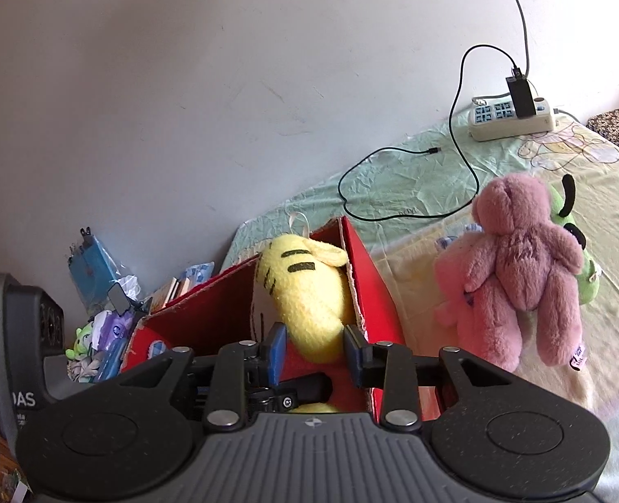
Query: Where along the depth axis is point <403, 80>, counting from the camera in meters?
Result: 0.534m
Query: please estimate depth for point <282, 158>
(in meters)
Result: 0.651m
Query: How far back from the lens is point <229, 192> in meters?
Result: 0.706m
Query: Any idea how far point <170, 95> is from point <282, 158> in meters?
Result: 0.301m
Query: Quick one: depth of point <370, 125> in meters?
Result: 0.598m
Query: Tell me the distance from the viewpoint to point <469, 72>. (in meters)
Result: 0.501m
